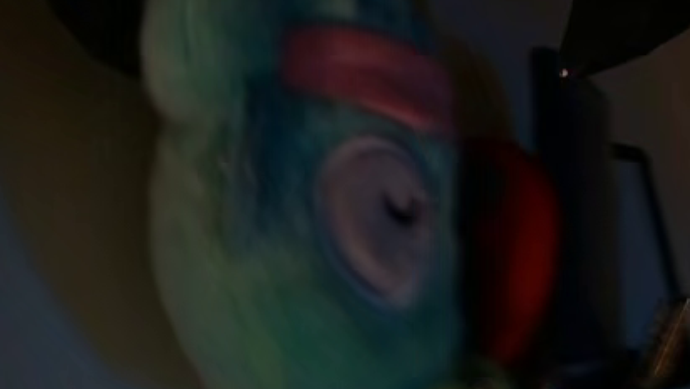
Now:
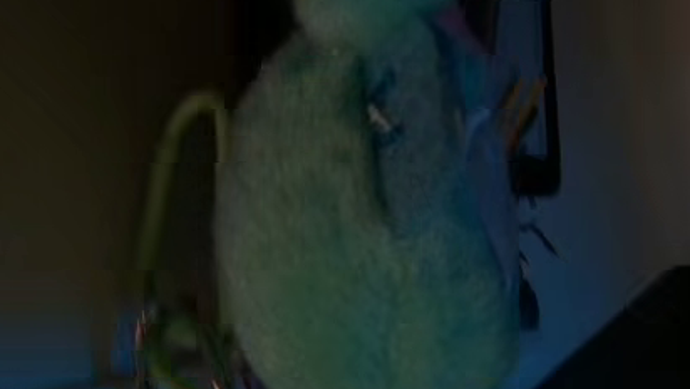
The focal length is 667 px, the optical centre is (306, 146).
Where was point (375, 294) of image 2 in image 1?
moved
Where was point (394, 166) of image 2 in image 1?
moved
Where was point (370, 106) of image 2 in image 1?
moved
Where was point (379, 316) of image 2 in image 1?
moved
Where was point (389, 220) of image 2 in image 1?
moved
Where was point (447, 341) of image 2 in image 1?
on the gripper
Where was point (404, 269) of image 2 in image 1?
moved
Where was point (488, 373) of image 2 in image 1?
on the gripper
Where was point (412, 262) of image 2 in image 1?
moved
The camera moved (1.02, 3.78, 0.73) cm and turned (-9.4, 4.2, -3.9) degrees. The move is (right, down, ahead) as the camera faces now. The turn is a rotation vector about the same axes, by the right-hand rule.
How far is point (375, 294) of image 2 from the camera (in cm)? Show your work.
In image 1: it moved, so can't triangulate
Depth ~ 6.7 cm
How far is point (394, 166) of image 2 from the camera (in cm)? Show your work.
In image 1: it moved, so can't triangulate
Depth ~ 6.7 cm
